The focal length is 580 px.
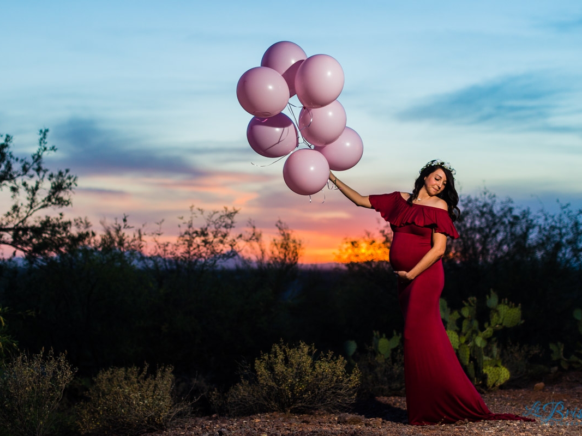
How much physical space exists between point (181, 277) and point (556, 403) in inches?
419

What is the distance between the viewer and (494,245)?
16.1m

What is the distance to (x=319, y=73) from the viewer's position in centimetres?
540

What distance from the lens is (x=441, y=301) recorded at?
886 cm

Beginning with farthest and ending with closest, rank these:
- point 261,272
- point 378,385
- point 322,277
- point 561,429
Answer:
point 322,277 > point 261,272 > point 378,385 > point 561,429

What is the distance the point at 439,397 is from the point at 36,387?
3.89m

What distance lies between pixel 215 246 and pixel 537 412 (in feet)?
34.4

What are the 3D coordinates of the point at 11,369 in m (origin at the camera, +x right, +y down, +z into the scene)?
(-2.76, 1.49, 5.72)

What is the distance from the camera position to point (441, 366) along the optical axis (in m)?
5.67

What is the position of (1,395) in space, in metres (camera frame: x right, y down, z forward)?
(-2.81, 1.73, 5.63)

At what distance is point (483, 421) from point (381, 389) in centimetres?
286

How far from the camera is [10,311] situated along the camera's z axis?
11566 mm

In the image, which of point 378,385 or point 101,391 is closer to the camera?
point 101,391

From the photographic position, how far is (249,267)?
18216 mm

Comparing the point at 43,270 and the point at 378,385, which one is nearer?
the point at 378,385

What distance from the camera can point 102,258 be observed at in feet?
44.3

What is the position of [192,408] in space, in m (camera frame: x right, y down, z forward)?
(-1.14, 2.20, 6.72)

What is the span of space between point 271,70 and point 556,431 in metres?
4.31

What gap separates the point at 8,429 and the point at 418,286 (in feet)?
14.0

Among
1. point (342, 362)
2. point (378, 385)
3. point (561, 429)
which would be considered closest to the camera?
point (561, 429)

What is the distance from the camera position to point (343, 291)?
19.9m

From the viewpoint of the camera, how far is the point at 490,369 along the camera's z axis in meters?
8.25
